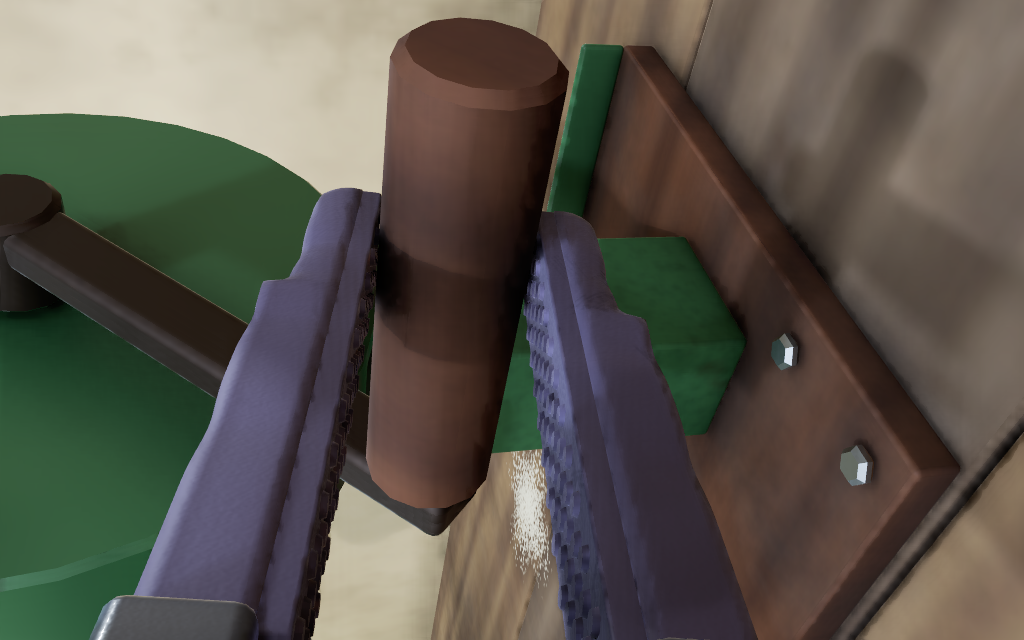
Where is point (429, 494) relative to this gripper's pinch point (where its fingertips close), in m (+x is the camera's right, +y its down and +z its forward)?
(-0.006, 0.050, 0.014)

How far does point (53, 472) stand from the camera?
8.39 inches

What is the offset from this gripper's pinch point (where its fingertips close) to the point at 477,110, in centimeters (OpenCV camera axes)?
(0.6, -1.4, -4.5)

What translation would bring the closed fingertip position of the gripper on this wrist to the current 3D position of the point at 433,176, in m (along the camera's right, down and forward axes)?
(-0.001, -0.006, -0.036)

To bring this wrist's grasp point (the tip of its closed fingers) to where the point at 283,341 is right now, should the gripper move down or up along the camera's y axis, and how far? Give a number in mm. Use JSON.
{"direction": "down", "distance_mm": 18}

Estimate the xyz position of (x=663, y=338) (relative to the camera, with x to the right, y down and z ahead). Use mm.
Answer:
(51, 6, 298)

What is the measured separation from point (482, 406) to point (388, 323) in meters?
0.025

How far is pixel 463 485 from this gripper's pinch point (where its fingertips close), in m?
0.051

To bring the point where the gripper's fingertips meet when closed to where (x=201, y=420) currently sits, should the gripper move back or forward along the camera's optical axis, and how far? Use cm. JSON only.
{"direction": "forward", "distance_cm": 6.4}

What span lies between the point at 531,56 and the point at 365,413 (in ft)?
0.329

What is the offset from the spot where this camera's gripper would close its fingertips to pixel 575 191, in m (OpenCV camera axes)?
(0.042, -0.049, 0.274)

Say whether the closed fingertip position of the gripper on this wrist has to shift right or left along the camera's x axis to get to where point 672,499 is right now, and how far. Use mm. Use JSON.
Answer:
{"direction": "right", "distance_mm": 28}

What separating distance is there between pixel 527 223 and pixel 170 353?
0.370 feet

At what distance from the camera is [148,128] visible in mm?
326

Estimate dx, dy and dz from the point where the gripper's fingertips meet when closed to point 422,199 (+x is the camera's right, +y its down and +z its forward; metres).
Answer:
(-0.003, -0.003, -0.033)

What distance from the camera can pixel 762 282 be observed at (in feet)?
0.965

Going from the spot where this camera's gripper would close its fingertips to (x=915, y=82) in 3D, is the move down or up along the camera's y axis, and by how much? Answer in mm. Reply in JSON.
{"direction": "up", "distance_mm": 50}

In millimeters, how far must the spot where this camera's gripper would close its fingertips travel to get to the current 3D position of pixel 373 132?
480

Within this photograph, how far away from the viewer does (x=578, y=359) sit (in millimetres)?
121

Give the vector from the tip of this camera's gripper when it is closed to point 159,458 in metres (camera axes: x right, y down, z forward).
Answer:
(-0.077, 0.049, 0.053)
